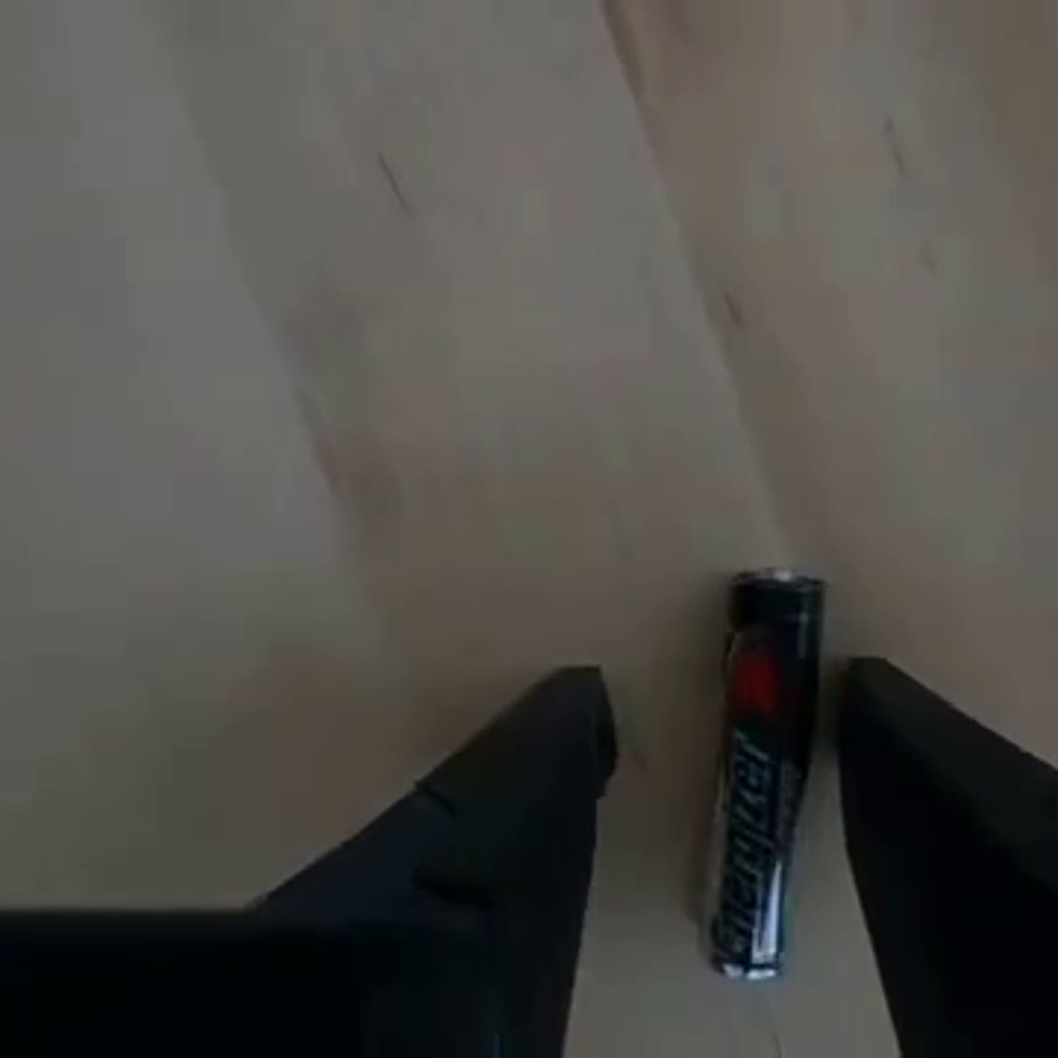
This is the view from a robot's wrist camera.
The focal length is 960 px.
How long is the black battery? Reply in plain English.
Probably 40 millimeters.
Tell me how far into the scene the black battery sits, measured from the camera. Reply in plain English.
That's 91 millimeters.
